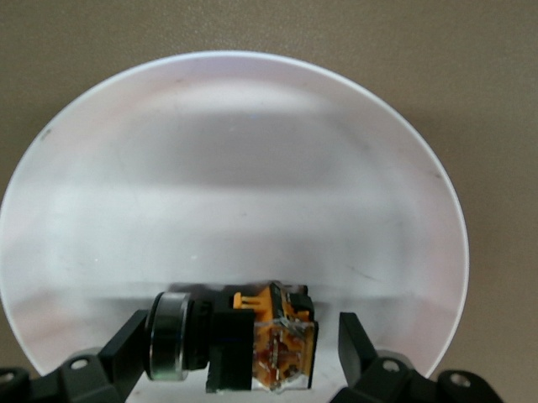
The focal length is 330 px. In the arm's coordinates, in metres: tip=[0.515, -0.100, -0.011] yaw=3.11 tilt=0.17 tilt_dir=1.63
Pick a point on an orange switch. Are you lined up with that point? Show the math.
Orange switch: pixel (251, 348)
Spot straight below the gripper: (249, 321)
Error right in the picture ≈ 0.003 m
Error up in the picture ≈ 0.014 m, ignoring height (the point only appears below the landing spot because of the viewpoint)
Picture right, in the arm's axes = (cos(yaw), sin(yaw)) = (cos(3.11), sin(3.11)) = (-1.000, 0.032)
Picture up, in the arm's axes = (-sin(yaw), cos(yaw)) = (-0.032, -1.000)
Move = error right · picture right + error up · picture up = 0.003 · (-1.000, 0.032) + 0.014 · (-0.032, -1.000) = (-0.003, -0.014) m
Goal = tip + move = (0.515, -0.100) + (-0.003, -0.014) = (0.512, -0.114) m
Distance to move = √((-0.003)² + (-0.014)²) = 0.014 m
Lined up (within 0.02 m)? 0.014 < 0.02, so yes
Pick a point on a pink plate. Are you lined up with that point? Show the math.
Pink plate: pixel (234, 168)
Spot straight below the gripper: (249, 321)
Error right in the picture ≈ -0.003 m
Error up in the picture ≈ 0.080 m
Picture right, in the arm's axes = (cos(yaw), sin(yaw)) = (cos(3.11), sin(3.11)) = (-1.000, 0.032)
Picture up, in the arm's axes = (-sin(yaw), cos(yaw)) = (-0.032, -1.000)
Move = error right · picture right + error up · picture up = -0.003 · (-1.000, 0.032) + 0.080 · (-0.032, -1.000) = (0.000, -0.080) m
Goal = tip + move = (0.515, -0.100) + (0.000, -0.080) = (0.515, -0.180) m
Distance to move = √(0.000² + (-0.080)²) = 0.080 m
Lined up (within 0.02 m)? 0.080 ≥ 0.02, so no
